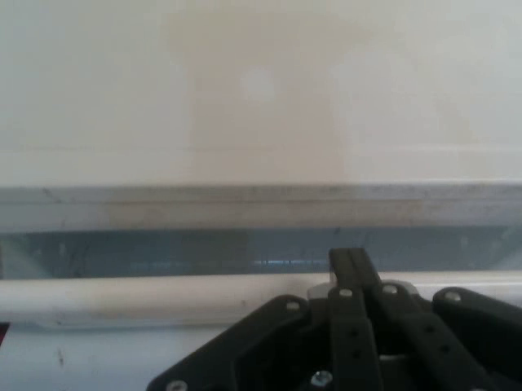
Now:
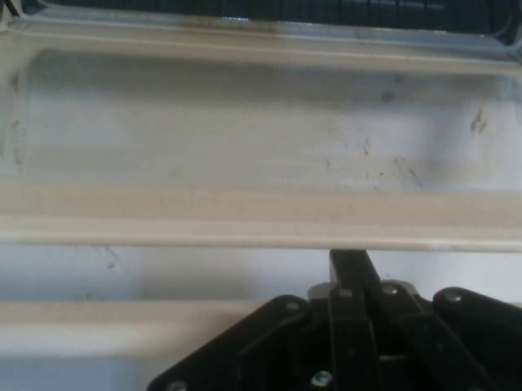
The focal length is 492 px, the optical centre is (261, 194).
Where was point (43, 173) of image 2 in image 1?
out of view
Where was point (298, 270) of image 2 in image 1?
out of view
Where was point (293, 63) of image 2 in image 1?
hidden
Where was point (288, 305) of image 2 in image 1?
on the gripper
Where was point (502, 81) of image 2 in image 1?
hidden
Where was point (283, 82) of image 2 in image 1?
hidden
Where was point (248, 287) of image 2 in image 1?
out of view
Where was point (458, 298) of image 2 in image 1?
on the gripper
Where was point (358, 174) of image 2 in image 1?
out of view
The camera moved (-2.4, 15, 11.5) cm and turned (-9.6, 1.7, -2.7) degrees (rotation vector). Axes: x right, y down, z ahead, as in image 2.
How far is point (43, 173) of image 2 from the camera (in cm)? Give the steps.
In image 1: out of view, so can't triangulate
Estimated depth: about 36.4 cm
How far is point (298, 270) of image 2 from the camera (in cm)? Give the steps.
In image 1: out of view, so can't triangulate
Estimated depth: about 37.4 cm
